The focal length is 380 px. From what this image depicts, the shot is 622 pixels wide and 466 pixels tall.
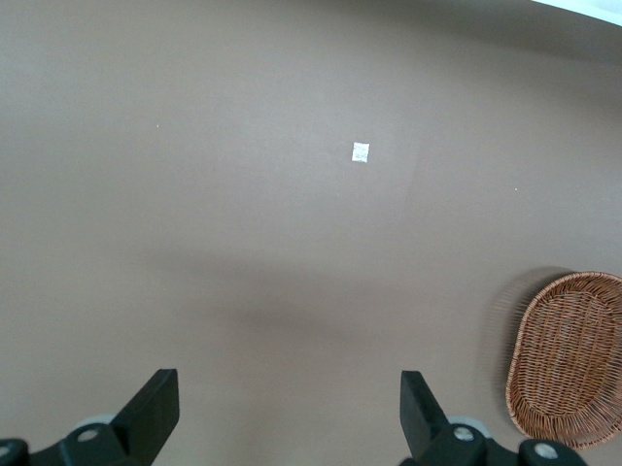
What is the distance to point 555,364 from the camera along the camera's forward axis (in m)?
0.640

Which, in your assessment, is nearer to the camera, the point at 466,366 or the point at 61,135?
the point at 61,135

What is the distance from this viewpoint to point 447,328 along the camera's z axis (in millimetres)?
628

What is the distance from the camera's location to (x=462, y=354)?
635mm

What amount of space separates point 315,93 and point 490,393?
1.893 feet

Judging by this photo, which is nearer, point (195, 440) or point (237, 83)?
point (237, 83)

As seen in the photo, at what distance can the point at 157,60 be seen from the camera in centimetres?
55.3

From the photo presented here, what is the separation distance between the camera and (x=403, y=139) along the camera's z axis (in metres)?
0.582

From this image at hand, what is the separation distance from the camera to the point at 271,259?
601 mm

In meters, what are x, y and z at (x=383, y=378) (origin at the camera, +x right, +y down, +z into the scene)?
(0.118, 0.237, 0.635)

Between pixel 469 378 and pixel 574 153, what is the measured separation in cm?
40.5

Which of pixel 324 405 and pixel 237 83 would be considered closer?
pixel 237 83

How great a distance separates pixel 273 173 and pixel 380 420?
45.4cm

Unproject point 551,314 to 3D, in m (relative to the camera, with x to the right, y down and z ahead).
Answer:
(0.399, 0.128, 0.629)

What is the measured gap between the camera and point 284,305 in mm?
611

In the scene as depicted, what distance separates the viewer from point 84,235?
0.584 m

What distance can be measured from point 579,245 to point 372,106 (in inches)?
16.22

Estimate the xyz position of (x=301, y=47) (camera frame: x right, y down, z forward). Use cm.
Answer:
(-1.8, -28.4, 55.8)

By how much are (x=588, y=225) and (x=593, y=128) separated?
6.11 inches

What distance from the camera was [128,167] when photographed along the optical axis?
1.880 ft

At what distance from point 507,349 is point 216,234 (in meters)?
0.522
